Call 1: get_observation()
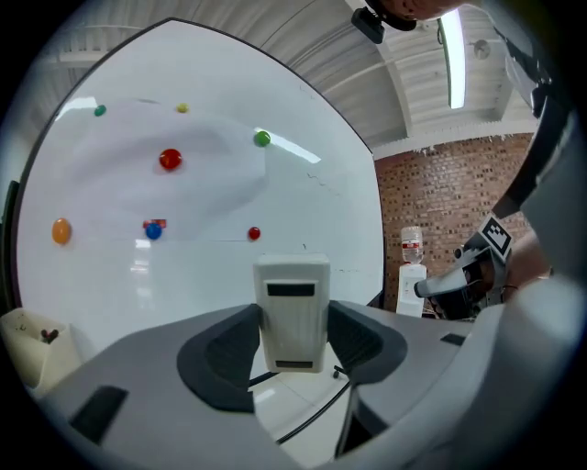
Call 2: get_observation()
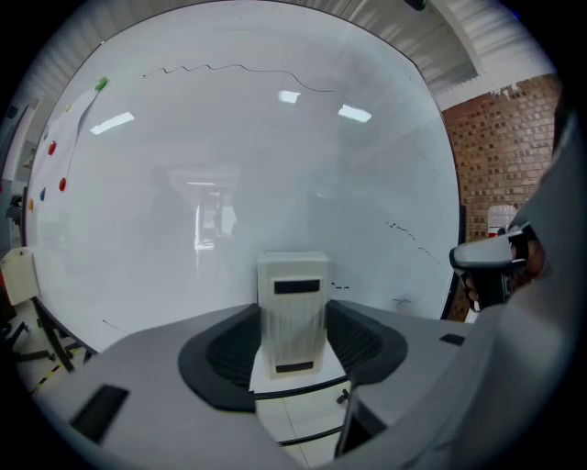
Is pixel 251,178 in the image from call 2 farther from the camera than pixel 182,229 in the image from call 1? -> no
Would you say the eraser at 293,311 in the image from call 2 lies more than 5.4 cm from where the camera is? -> yes
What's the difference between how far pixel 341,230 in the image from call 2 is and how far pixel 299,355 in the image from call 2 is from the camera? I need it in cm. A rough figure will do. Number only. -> 5
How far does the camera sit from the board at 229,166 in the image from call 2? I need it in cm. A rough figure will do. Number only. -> 11
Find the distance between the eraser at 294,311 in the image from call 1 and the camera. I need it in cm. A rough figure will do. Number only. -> 9
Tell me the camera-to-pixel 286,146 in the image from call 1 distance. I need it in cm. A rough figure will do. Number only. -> 29
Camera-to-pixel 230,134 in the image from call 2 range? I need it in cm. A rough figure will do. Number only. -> 11
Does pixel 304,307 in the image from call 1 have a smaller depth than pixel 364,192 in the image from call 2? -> yes
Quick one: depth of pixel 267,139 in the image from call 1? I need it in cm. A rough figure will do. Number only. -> 24
